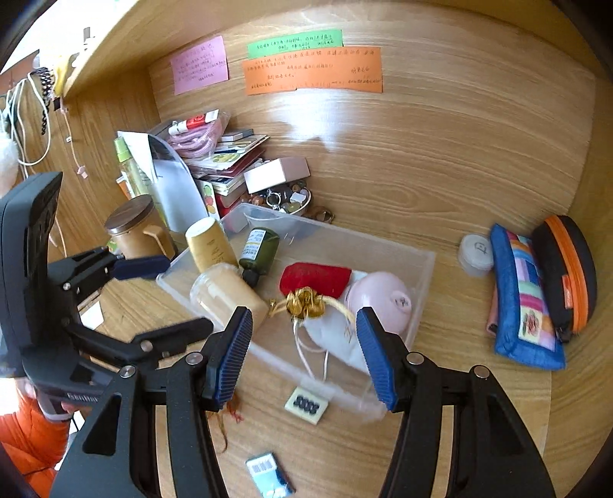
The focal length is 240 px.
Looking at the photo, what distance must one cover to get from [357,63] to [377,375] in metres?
0.315

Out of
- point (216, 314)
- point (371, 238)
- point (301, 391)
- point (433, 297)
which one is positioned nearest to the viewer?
point (301, 391)

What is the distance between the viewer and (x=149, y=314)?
27.8 centimetres

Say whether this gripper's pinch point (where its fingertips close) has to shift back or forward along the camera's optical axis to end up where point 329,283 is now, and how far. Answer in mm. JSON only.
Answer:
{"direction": "forward", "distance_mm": 90}

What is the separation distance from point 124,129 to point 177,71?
15.9cm

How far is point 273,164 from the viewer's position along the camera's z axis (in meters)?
0.298

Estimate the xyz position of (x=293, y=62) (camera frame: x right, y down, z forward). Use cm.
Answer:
(-1.2, -25.9, 24.2)

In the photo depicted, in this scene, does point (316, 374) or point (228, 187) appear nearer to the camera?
point (316, 374)

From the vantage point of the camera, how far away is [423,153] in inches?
10.24

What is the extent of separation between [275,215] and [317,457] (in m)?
0.273

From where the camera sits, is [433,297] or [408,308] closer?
[408,308]

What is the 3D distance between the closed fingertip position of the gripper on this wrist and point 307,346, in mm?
114

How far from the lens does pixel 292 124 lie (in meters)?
0.315

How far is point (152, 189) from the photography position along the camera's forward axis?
0.372 m

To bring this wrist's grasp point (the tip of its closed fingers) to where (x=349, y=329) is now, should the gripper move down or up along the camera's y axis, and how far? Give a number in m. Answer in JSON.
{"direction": "down", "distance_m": 0.029}

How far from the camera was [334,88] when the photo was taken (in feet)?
0.830

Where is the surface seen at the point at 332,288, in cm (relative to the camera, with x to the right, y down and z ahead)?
(2.8, 3.1, 21.6)

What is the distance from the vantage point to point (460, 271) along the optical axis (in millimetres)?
280

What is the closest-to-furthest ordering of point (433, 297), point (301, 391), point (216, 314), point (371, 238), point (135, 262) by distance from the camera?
1. point (135, 262)
2. point (301, 391)
3. point (216, 314)
4. point (371, 238)
5. point (433, 297)

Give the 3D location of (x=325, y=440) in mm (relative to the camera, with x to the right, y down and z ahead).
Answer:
(20, 166, 163)

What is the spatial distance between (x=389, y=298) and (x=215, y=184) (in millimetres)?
278

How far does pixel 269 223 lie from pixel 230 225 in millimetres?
53

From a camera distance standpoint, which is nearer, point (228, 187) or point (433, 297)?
point (433, 297)

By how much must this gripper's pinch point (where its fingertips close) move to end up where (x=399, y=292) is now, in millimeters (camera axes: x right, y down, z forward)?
(75, -7, 44)

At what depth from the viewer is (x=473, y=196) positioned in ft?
0.846

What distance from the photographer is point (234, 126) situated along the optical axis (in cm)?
35.5

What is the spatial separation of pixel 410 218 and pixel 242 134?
0.290 metres
